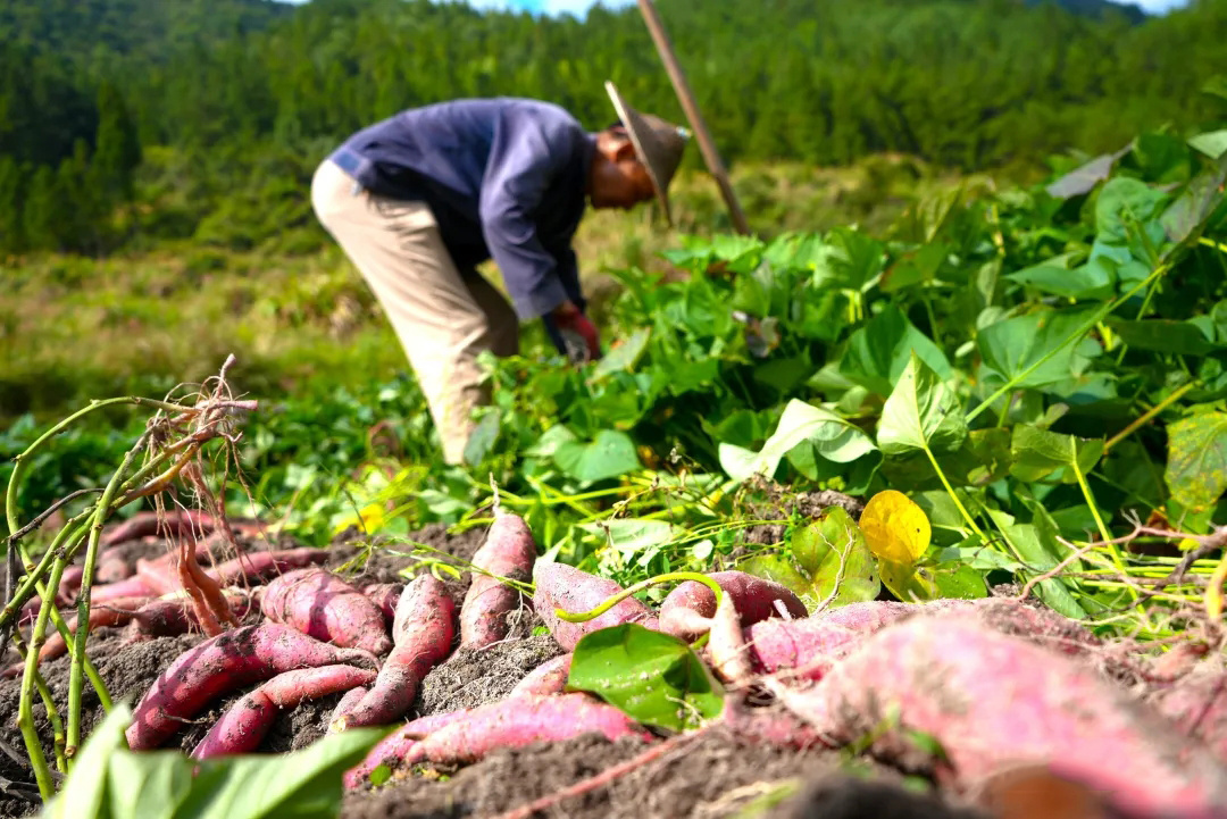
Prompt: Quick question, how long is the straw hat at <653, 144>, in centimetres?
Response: I make the straw hat at <653, 144> about 38.3 centimetres.

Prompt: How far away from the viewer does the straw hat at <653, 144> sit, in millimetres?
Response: Roughly 2675 millimetres.

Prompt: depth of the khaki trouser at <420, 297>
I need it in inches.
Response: 106.0 inches.

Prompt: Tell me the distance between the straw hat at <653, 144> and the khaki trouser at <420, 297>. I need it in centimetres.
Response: That's roughly 67.3 centimetres.

